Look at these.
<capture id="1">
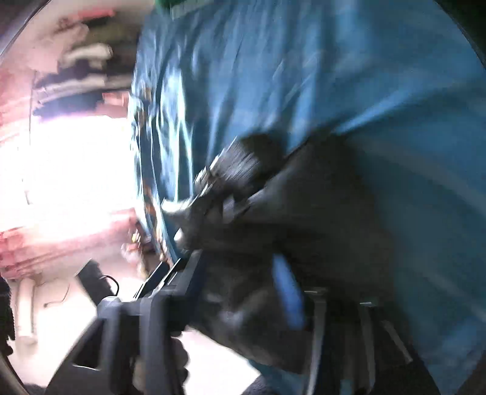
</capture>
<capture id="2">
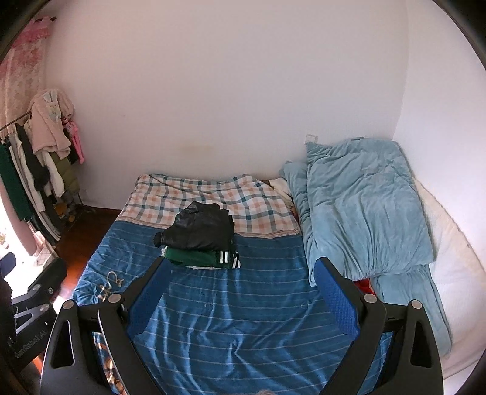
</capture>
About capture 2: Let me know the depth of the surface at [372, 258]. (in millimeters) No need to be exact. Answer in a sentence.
The range from the camera to the surface at [372, 258] is 981 millimeters.

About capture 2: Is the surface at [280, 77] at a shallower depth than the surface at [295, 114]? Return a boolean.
True

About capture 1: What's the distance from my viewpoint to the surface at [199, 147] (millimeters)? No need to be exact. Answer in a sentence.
The camera is separated from the surface at [199, 147] by 259 millimeters.

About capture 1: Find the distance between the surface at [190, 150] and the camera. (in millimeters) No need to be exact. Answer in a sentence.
The surface at [190, 150] is at a depth of 271 millimeters.

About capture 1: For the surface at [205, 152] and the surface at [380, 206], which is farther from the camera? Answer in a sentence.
Between the surface at [380, 206] and the surface at [205, 152], the one that lies farther from the camera is the surface at [205, 152].

